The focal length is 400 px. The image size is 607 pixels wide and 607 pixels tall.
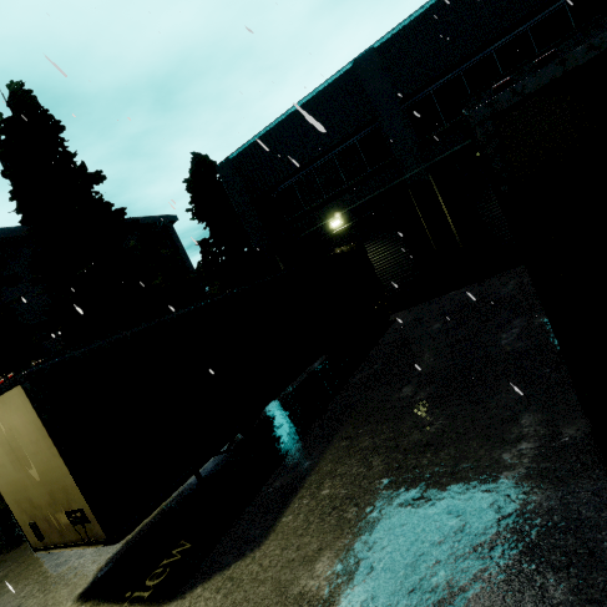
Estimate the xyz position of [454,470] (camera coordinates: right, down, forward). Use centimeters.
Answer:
(197, 217, 505)

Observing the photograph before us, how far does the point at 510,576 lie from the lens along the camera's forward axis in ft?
10.8

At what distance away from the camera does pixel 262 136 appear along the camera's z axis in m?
19.0

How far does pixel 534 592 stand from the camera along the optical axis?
306cm

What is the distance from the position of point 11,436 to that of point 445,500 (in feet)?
18.7

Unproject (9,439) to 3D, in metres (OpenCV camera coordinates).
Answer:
(-4.01, 1.87, 5.46)

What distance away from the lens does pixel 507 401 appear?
607 centimetres

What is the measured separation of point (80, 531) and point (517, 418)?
20.4 feet

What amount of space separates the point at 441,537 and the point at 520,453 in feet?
5.06

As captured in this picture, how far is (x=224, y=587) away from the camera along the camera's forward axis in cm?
492

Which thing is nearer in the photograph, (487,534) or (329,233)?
(487,534)

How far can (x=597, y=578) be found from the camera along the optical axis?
2937mm

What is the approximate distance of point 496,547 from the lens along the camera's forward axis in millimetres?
3626

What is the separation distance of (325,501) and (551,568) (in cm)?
317

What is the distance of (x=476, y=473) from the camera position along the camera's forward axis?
4794 millimetres

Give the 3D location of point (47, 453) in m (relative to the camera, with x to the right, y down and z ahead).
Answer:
(-3.28, 1.93, 5.12)

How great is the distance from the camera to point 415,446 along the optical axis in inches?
239

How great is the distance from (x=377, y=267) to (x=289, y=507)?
13.8 m

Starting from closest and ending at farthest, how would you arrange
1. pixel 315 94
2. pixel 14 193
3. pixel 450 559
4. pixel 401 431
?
pixel 450 559, pixel 401 431, pixel 14 193, pixel 315 94

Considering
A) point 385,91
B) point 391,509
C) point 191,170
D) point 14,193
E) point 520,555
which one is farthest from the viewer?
point 191,170

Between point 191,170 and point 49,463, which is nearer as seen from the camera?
point 49,463

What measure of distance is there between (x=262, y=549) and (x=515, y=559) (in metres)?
3.30

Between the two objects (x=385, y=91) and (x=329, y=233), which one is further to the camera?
(x=329, y=233)
